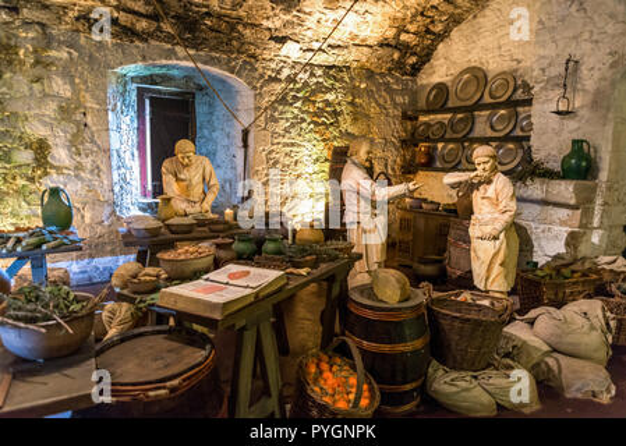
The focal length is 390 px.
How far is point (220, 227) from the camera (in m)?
4.086
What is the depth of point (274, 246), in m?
2.565
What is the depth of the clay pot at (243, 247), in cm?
260.9
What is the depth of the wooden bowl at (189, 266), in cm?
218.0
